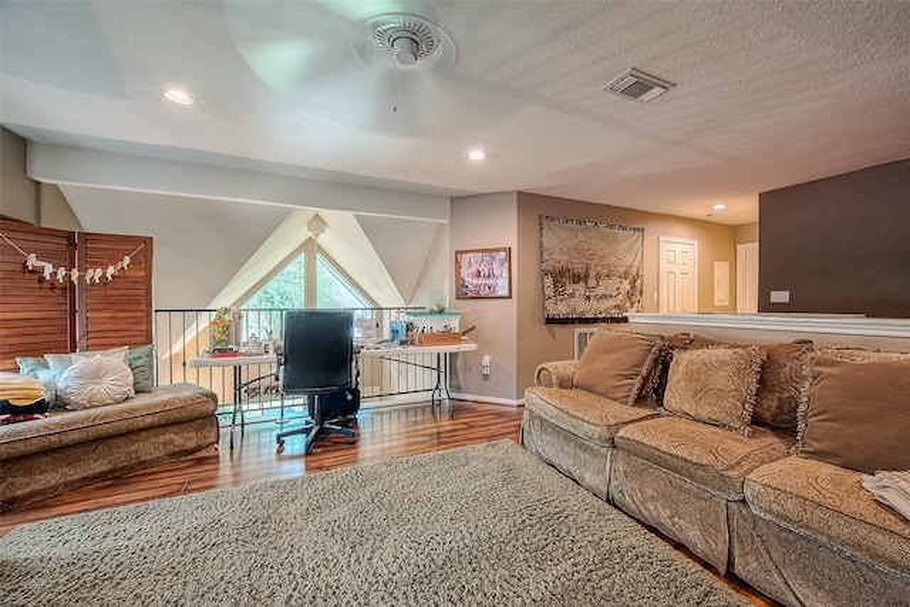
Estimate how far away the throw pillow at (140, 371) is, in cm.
295.1
